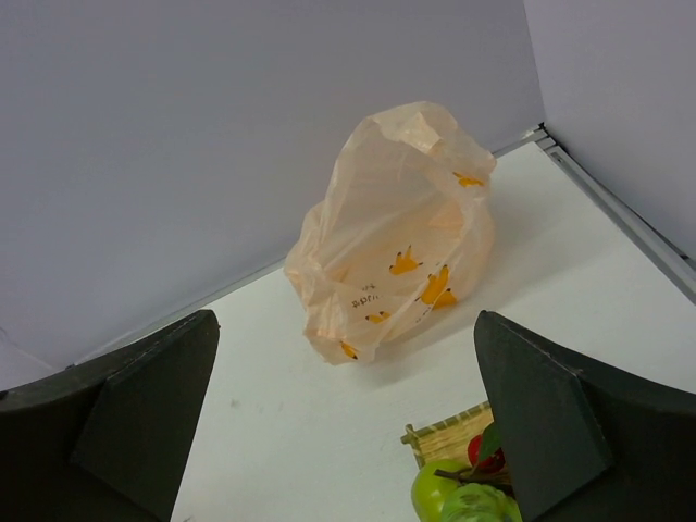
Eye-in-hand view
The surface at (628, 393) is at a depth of 3.0 in.
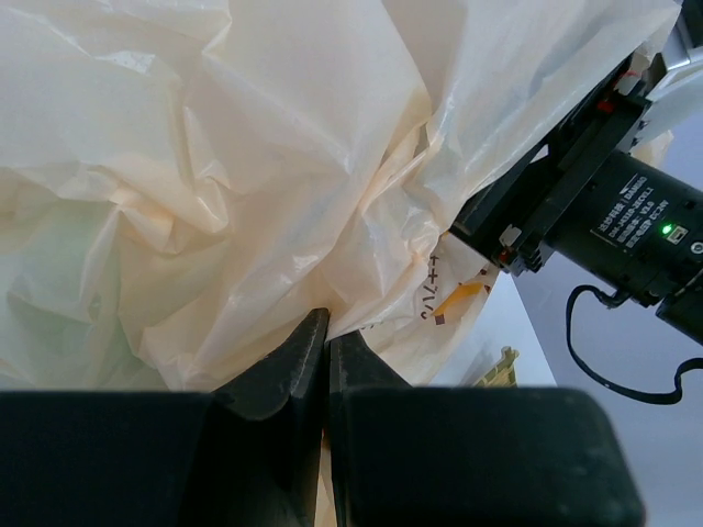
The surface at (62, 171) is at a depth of 7.0 in.
